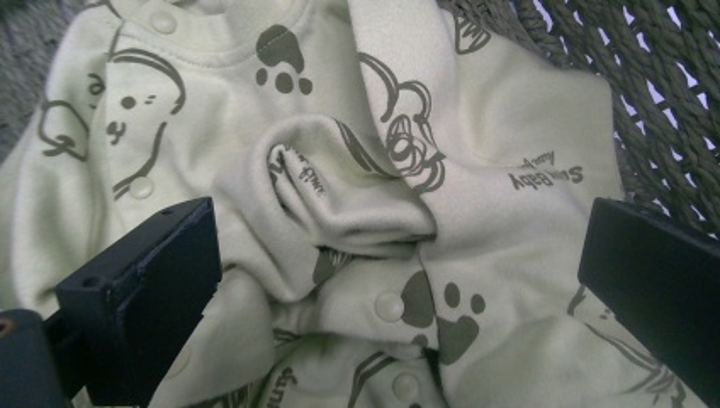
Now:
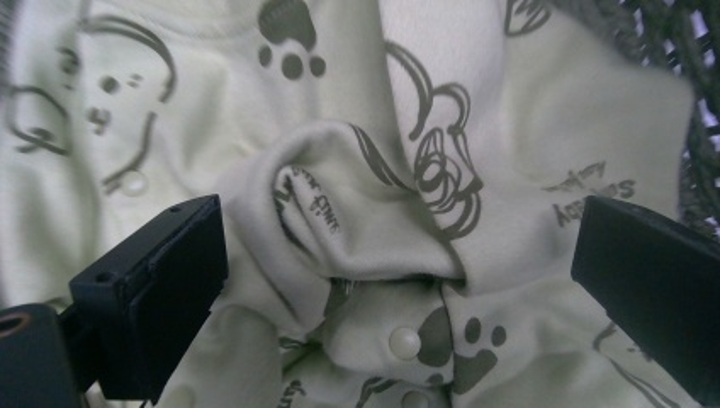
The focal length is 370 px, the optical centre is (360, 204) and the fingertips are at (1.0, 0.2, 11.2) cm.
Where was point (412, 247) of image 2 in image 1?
[388, 205]
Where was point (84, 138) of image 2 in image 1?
[100, 149]
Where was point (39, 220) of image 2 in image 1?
[53, 216]
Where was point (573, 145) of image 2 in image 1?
[523, 137]
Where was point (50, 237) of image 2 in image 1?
[60, 233]
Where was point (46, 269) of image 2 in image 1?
[54, 258]
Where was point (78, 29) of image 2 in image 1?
[107, 60]
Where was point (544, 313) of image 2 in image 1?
[518, 284]
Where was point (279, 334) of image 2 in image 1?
[272, 315]
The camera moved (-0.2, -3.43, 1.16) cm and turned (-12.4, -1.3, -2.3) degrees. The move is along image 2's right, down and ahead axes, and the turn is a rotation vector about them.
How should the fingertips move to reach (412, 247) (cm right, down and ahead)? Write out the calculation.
Same point in image 1: (388, 205)
Lens distortion: small
Without the rotation = (388, 205) rotated by (12.4, 1.3, 2.3) degrees = (399, 125)
Disparity in y = 125 − 247 = -122 px
Pixels from centre = 125 − 204 = -79 px
Depth = (focal length × move down − pixels from centre × move ahead) ÷ disparity = (370 × (-3.43) − (-79) × 1.16) ÷ (-122) = (-1269.1 − (-91.64)) ÷ (-122) = -1177.46 ÷ (-122) = 9.7 cm
Right of the camera = (x − centre x) × depth ÷ focal length = (412 − 360) × 9.7 ÷ 370 = 1.4 cm
Down from the camera = (y − centre y) × depth ÷ focal length = (247 − 204) × 9.7 ÷ 370 = 1.1 cm
From the fingertips = (right, down, depth) − fingertips = (1.4, 1.1, 9.7) − (1.0, 0.2, 11.2) = (0.4, 0.9, -1.5) cm
Between the fingers? yes
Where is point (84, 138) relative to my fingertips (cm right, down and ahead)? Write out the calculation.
Same point in image 1: (100, 149)
Lens distortion: small
Without the rotation = (100, 149) rotated by (12.4, 1.3, 2.3) degrees = (101, 54)
Disparity in y = 54 − 138 = -84 px
Pixels from centre = 54 − 204 = -150 px
Depth = (focal length × move down − pixels from centre × move ahead) ÷ disparity = (370 × (-3.43) − (-150) × 1.16) ÷ (-84) = (-1269.1 − (-174)) ÷ (-84) = -1095.1 ÷ (-84) = 13.0 cm
Right of the camera = (x − centre x) × depth ÷ focal length = (84 − 360) × 13.0 ÷ 370 = -9.7 cm
Down from the camera = (y − centre y) × depth ÷ focal length = (138 − 204) × 13.0 ÷ 370 = -2.3 cm
From the fingertips = (right, down, depth) − fingertips = (-9.7, -2.3, 13.0) − (1.0, 0.2, 11.2) = (-10.7, -2.5, 1.8) cm
Between the fingers? no
